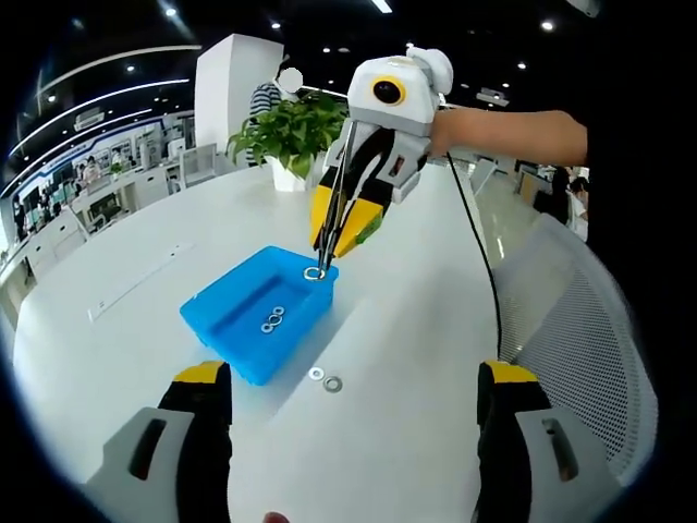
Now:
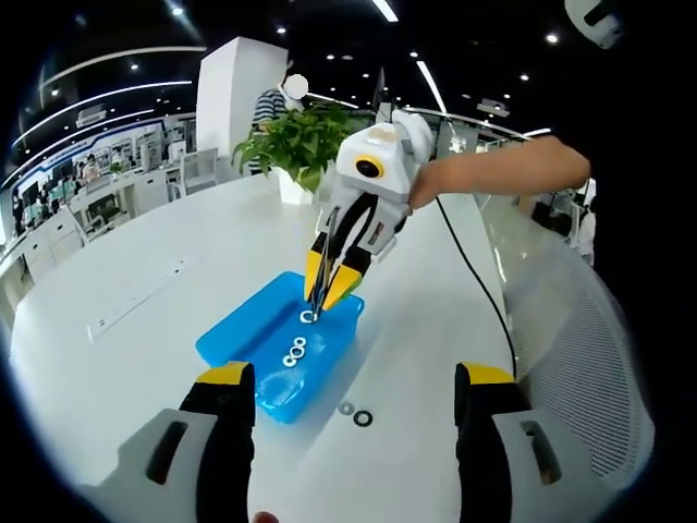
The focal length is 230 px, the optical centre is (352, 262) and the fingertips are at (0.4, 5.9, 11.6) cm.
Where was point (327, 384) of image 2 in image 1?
[299, 348]
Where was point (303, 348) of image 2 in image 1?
[281, 316]
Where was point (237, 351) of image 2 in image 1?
[221, 319]
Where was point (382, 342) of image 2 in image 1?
[360, 313]
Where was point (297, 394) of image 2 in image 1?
[271, 358]
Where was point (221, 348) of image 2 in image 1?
[205, 315]
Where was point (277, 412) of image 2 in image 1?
[250, 374]
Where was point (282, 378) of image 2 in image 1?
[258, 344]
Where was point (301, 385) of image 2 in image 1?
[274, 349]
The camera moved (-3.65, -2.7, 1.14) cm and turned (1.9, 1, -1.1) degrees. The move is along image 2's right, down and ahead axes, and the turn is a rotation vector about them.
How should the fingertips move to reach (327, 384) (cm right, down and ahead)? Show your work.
In image 1: (299, 348)
Lens distortion: small
Without the rotation = (299, 348) rotated by (-1.9, -1, 1.1) degrees = (292, 356)
Parallax in x = 292 - 327 = -35 px
Pixels from centre = 292 - 352 = -60 px
Depth = (focal length * move right - pixels from centre * move ahead) / parallax = (230 * (-3.65) - (-60) * 1.14) / (-35) = (-839.5 - (-68.4)) / (-35) = -771.1 / (-35) = 22.0 cm
Right of the camera ~ -2.7 cm
Down from the camera ~ 13.0 cm
From the fingertips = (right, down, depth) - fingertips = (-2.7, 13.0, 22.0) - (0.4, 5.9, 11.6) = (-3.1, 7.1, 10.4) cm
Is that point where the fingertips would close? no
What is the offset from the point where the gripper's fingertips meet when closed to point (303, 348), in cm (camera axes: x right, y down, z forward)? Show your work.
In image 1: (281, 316)
Lens distortion: small
Without the rotation = (281, 316) rotated by (-1.9, -1, 1.1) degrees = (275, 323)
Parallax in x = 275 - 303 = -28 px
Pixels from centre = 275 - 352 = -77 px
Depth = (focal length * move right - pixels from centre * move ahead) / parallax = (230 * (-3.65) - (-77) * 1.14) / (-28) = (-839.5 - (-87.78)) / (-28) = -751.72 / (-28) = 26.8 cm
Right of the camera ~ -6.2 cm
Down from the camera ~ 10.8 cm
From the fingertips = (right, down, depth) - fingertips = (-6.2, 10.8, 26.8) - (0.4, 5.9, 11.6) = (-6.6, 4.9, 15.2) cm
Is that point where the fingertips would close? no
